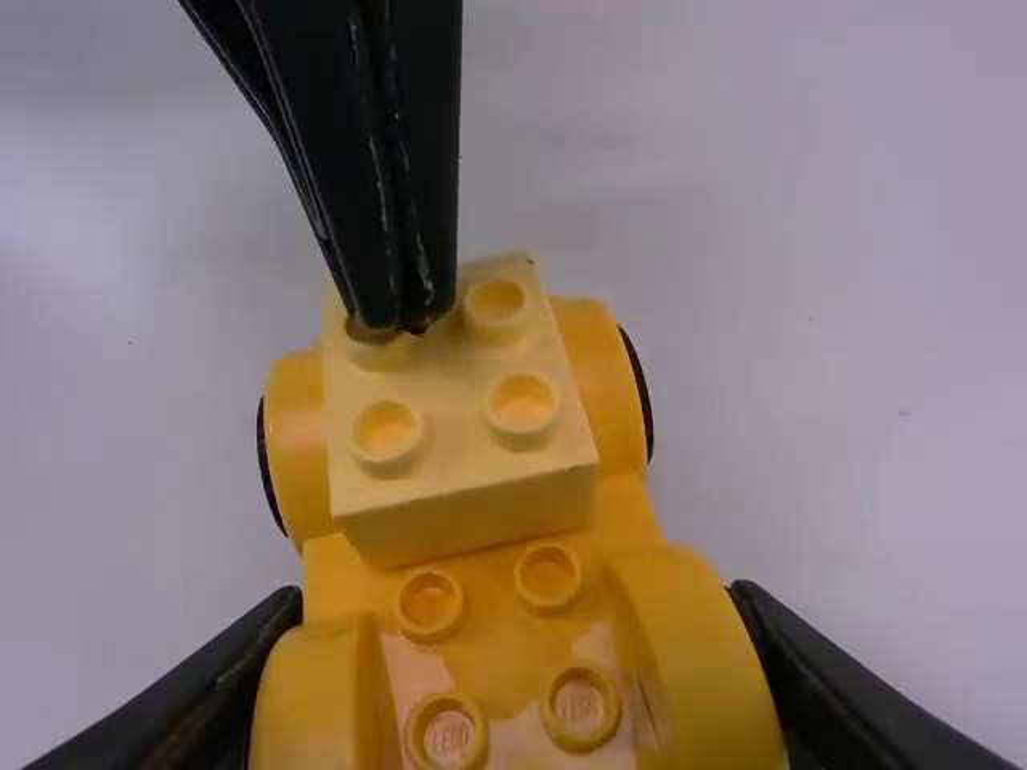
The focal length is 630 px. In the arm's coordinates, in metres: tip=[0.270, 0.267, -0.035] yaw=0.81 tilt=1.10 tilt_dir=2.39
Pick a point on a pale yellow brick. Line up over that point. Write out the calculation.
Pale yellow brick: at (453, 421)
Spot straight below the gripper: (520, 623)
Error right in the image ≈ -0.007 m
Error up in the image ≈ 0.016 m
Image right, in the arm's axes = (cos(yaw), sin(yaw)) = (cos(0.81), sin(0.81)) = (0.689, 0.724)
Image up, in the arm's axes = (-sin(yaw), cos(yaw)) = (-0.724, 0.689)
Move = error right × image right + error up × image up = -0.007 × (0.689, 0.724) + 0.016 × (-0.724, 0.689) = (-0.016, 0.006) m
New position = tip + move = (0.270, 0.267) + (-0.016, 0.006) = (0.254, 0.273) m
Distance to move = √((-0.016)² + 0.006²) = 0.017 m
Lined up before moving (within 0.02 m)? 0.017 < 0.02, so yes
